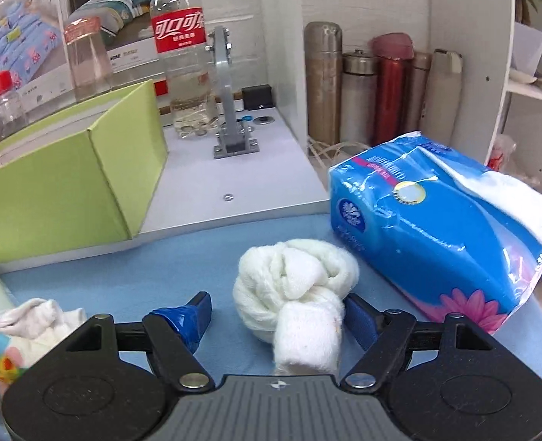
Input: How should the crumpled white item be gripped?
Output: Gently, as it looks soft
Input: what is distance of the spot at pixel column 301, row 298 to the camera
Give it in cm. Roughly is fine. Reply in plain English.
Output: Seen from the camera, the spot at pixel column 301, row 298 lies at a depth of 11 cm.
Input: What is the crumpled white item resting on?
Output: A blue surface
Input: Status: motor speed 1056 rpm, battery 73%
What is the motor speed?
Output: The motor speed is 1056 rpm.
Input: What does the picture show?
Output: A crumpled white tissue or cloth sits on a blue surface in front of a black gripper, with a blue package, a green box and several bottles around it.
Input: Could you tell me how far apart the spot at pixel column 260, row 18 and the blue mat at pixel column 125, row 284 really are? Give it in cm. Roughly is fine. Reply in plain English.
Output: The estimated distance from the blue mat at pixel column 125, row 284 to the spot at pixel column 260, row 18 is 41 cm.
